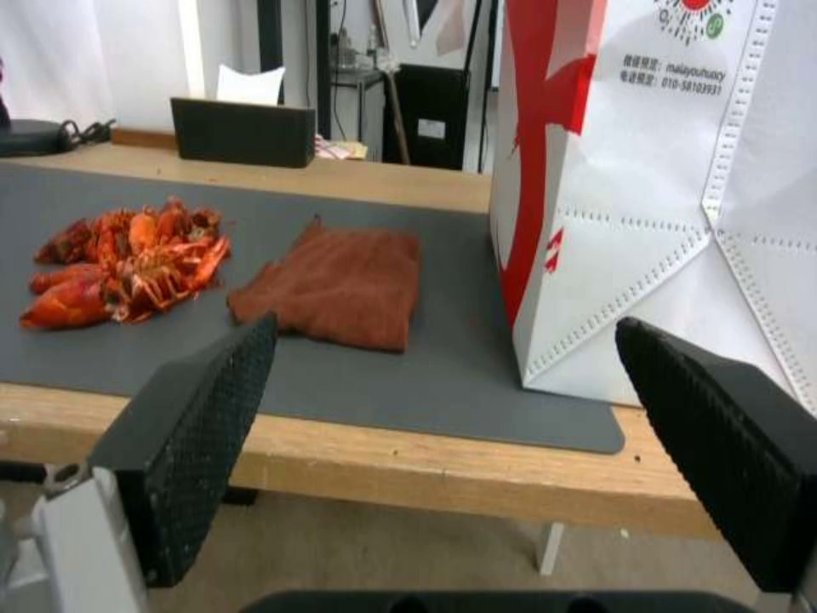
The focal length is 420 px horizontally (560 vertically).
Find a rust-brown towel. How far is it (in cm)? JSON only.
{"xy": [345, 286], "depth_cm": 35.7}
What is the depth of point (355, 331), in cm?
31.6
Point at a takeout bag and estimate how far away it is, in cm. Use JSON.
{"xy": [654, 192], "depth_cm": 24.3}
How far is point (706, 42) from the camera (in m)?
0.219
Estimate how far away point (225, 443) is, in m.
0.093
